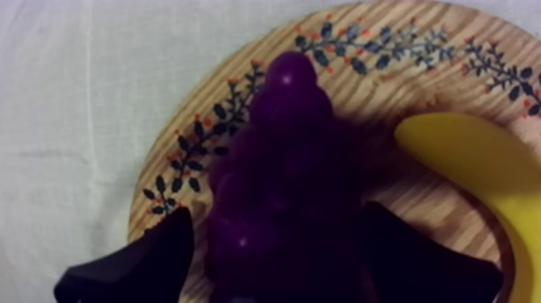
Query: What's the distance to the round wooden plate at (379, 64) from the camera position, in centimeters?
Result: about 12.4 centimetres
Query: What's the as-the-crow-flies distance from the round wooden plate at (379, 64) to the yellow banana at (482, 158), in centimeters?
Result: about 5.9 centimetres
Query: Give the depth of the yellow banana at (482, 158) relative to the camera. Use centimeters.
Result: about 9.8 centimetres
